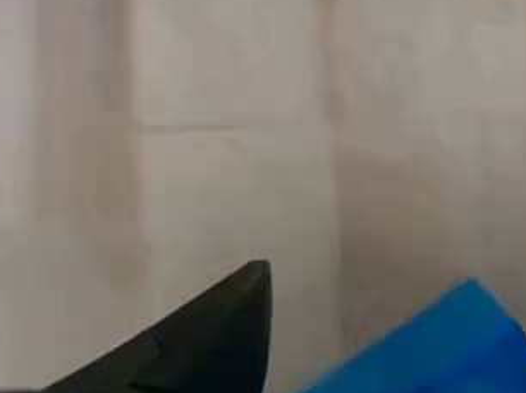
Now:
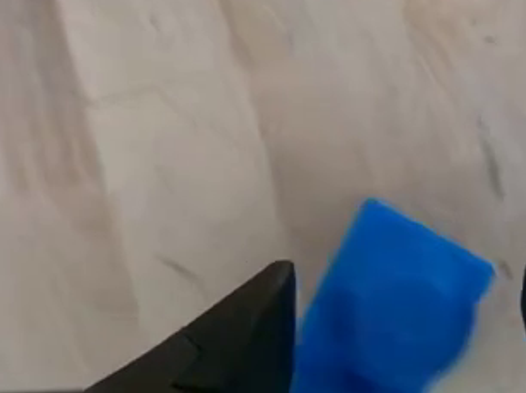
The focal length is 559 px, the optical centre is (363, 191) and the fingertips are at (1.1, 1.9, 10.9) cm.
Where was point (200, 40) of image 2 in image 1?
[288, 81]
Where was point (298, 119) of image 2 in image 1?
[382, 197]
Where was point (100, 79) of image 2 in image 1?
[163, 105]
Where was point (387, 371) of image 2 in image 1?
out of view
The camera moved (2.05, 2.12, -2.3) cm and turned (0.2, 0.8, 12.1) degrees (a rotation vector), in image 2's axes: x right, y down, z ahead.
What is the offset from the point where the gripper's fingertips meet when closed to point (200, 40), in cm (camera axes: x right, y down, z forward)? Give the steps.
In image 1: (288, 81)
Lens distortion: small
With the camera's turn undone = (288, 81) rotated by (-0.2, -0.8, -12.1) degrees = (259, 102)
Disparity in y = 102 - 40 = 62 px
Pixels from centre = 102 - 191 = -89 px
Depth = (focal length * move down - pixels from centre * move ahead) / disparity = (559 * 2.12 - (-89) * (-2.3)) / 62 = (1185.08 - 204.7) / 62 = 980.38 / 62 = 15.8 cm
Right of the camera = (x - centre x) * depth / focal length = (200 - 363) * 15.8 / 559 = -4.6 cm
Down from the camera = (y - centre y) * depth / focal length = (40 - 191) * 15.8 / 559 = -4.3 cm
Offset = (right, down, depth) - fingertips = (-4.6, -4.3, 15.8) - (1.1, 1.9, 10.9) = (-5.7, -6.2, 4.9) cm
Would closing now pinch that exact spot? no
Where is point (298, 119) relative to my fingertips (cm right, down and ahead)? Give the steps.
In image 1: (382, 197)
Lens distortion: small
With the camera's turn undone = (382, 197) rotated by (-0.2, -0.8, -12.1) degrees = (375, 196)
Disparity in x = 375 - 298 = 77 px
Pixels from centre = 375 - 363 = 12 px
Depth = (focal length * move right - pixels from centre * move ahead) / disparity = (559 * 2.05 - 12 * (-2.3)) / 77 = (1145.95 - (-27.6)) / 77 = 1173.55 / 77 = 15.2 cm
Right of the camera = (x - centre x) * depth / focal length = (298 - 363) * 15.2 / 559 = -1.8 cm
Down from the camera = (y - centre y) * depth / focal length = (119 - 191) * 15.2 / 559 = -2.0 cm
Offset = (right, down, depth) - fingertips = (-1.8, -2.0, 15.2) - (1.1, 1.9, 10.9) = (-2.9, -3.9, 4.3) cm
Would closing now pinch that exact spot? no
